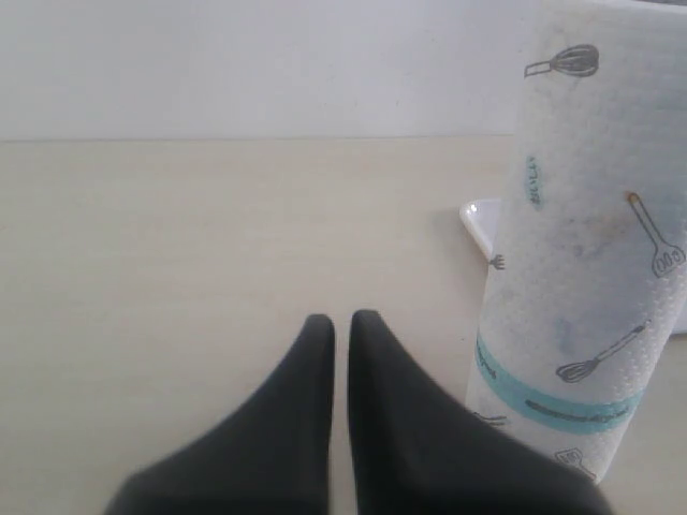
> Of the two, the spot at pixel (381, 276) and the spot at pixel (639, 234), which is closest to the camera?
The spot at pixel (639, 234).
> Give me the depth of the spot at pixel (177, 55). Report lengths in inches.
23.6 inches.
> How much is the distance from the paper towel roll at pixel (584, 247) to the spot at pixel (381, 276)? Report lengths in inches.
9.6 inches.
> Range to the paper towel roll at pixel (584, 247)? Report lengths in inches.
7.8 inches.
> For the log: distance between the spot at pixel (275, 350) and the spot at pixel (639, 234)? Report lengths in inches.
9.6 inches.
> Which has the larger depth value, the spot at pixel (185, 459) or the spot at pixel (238, 189)?
The spot at pixel (238, 189).
